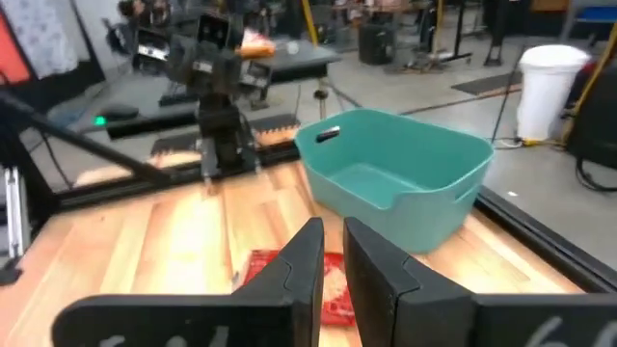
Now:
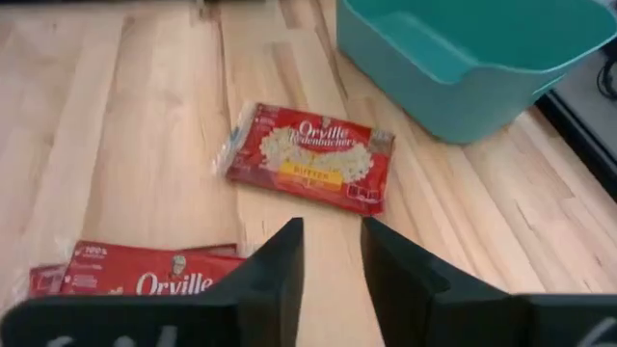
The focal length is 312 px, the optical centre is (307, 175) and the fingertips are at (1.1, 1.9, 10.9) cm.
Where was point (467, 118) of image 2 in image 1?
[412, 231]
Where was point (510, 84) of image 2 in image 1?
[433, 201]
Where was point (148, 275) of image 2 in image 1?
out of view
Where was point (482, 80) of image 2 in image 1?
[409, 202]
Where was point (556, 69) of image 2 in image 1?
[457, 183]
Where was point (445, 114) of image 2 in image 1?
[396, 231]
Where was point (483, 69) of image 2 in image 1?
[404, 195]
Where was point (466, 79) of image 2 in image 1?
[396, 203]
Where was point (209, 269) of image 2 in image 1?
out of view
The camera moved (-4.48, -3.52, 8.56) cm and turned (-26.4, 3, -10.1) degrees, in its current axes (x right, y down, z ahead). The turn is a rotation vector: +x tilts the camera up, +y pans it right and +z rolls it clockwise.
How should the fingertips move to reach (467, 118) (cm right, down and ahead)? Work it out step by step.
In image 1: (412, 231)
Lens distortion: small
Corrected for the turn = (412, 231) rotated by (26.4, -3, 10.1) degrees = (397, 102)
Shift in x = 397 - 467 = -70 px
Pixels from centre = 397 - 307 = 90 px
Depth = (focal length · move right - pixels from centre · move ahead) / shift = (312 · (-4.48) - 90 · 8.56) / (-70) = (-1397.76 - 770.4) / (-70) = -2168.16 / (-70) = 31.0 cm
Right of the camera ≈ 16.1 cm
Down from the camera ≈ -5.8 cm
From the fingertips = (right, down, depth) - fingertips = (16.1, -5.8, 31.0) - (1.1, 1.9, 10.9) = (15.0, -7.7, 20.1) cm
Between the fingers? no
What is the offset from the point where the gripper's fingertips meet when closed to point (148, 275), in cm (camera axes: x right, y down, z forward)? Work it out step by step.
In image 1: out of view, so can't triangulate
Depth by eye ≈ 23.0 cm
Right of the camera = (x - centre x) · depth / focal length = (148 - 307) · 23.0 / 312 = -11.7 cm
Down from the camera = (y - centre y) · depth / focal length = (275 - 175) · 23.0 / 312 = 7.4 cm
From the fingertips = (right, down, depth) - fingertips = (-11.7, 7.4, 23.0) - (1.1, 1.9, 10.9) = (-12.8, 5.5, 12.1) cm
Between the fingers? no
